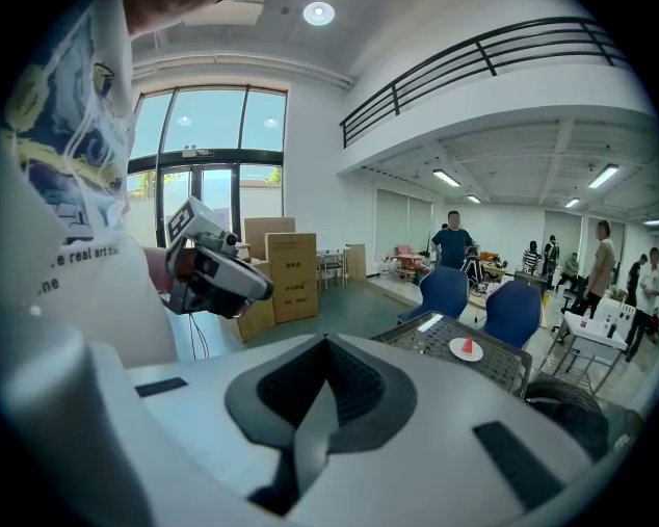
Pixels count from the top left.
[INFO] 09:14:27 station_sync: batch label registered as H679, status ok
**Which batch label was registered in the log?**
The registered batch label is H679.

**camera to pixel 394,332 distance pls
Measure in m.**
0.71 meters

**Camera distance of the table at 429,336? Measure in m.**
0.66 meters

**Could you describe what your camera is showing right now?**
I see a bright, high-ceilinged room with a person holding a gripper-like device on the left, cardboard boxes near tall windows, blue chairs by a mesh-topped table, and several people in the background under a railed balcony.

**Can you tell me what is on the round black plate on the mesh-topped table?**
The plate is actually white, and it has a small red object on it.

